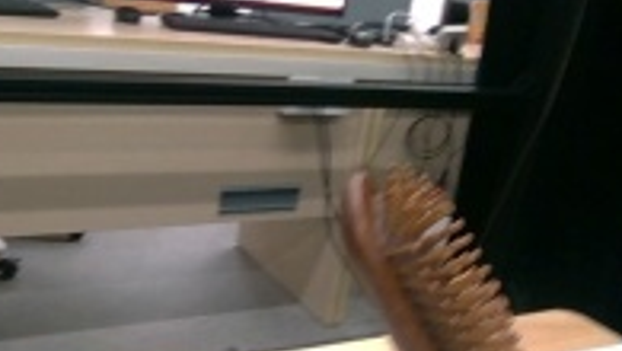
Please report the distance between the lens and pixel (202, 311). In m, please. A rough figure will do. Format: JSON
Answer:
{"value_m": 1.9}
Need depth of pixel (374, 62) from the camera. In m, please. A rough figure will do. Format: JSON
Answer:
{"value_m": 1.6}
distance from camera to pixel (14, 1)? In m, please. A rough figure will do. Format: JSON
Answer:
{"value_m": 1.6}
